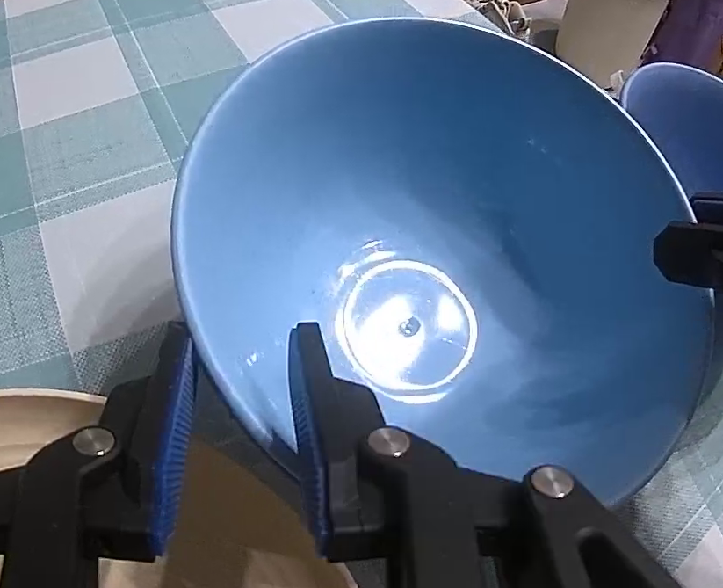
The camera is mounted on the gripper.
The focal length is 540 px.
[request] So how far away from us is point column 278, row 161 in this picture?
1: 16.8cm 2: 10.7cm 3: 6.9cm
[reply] 1
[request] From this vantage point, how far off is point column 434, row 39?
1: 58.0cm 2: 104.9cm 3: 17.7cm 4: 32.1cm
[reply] 3
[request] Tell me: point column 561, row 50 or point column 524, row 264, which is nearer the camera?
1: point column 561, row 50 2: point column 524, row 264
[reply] 2
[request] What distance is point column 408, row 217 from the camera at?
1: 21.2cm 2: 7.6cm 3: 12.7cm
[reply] 1
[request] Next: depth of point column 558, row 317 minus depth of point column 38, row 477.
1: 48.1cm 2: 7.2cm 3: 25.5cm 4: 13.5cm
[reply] 4
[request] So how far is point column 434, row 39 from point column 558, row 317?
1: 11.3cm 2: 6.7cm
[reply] 1
